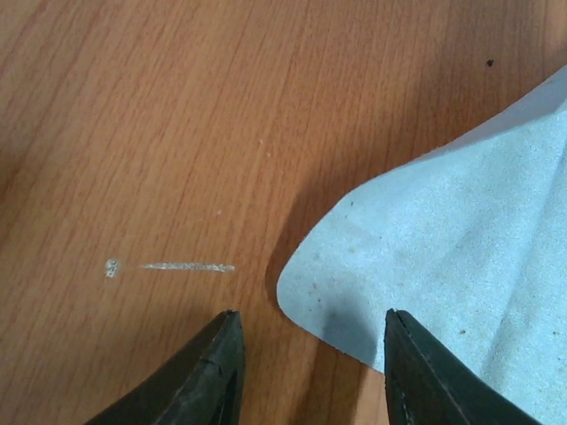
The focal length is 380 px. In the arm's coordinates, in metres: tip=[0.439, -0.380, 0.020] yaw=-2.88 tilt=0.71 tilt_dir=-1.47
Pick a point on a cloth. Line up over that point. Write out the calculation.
Cloth: at (469, 253)
Spot straight below the gripper: (310, 333)
Offset right in the picture ≈ 0.047 m
Offset up in the picture ≈ 0.022 m
Picture right, in the arm's axes = (cos(yaw), sin(yaw)) = (cos(-2.88), sin(-2.88)) = (-0.966, -0.259)
Picture up, in the arm's axes = (-sin(yaw), cos(yaw)) = (0.259, -0.966)
Move = offset right · picture right + offset up · picture up = 0.047 · (-0.966, -0.259) + 0.022 · (0.259, -0.966) = (-0.040, -0.033) m
Target = tip + move = (0.439, -0.380) + (-0.040, -0.033) = (0.399, -0.413) m
Length of the move = √((-0.040)² + (-0.033)²) = 0.052 m
Lined up to begin with (within 0.02 m)? 0.052 ≥ 0.02, so no
